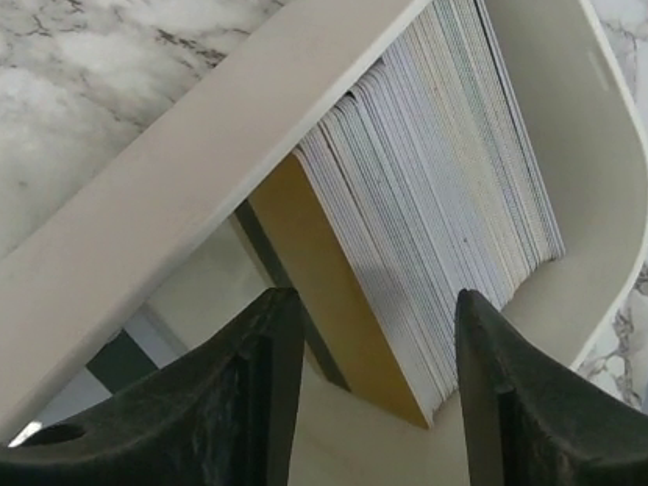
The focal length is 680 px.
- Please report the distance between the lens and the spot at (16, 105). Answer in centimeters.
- The distance from the camera to the spot at (16, 105) is 16.6 cm.
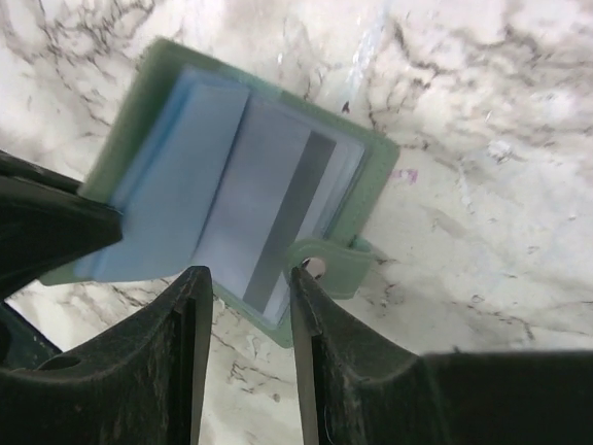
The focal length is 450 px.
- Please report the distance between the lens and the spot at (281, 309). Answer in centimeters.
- The distance from the camera to the spot at (281, 309) is 20.9 cm.
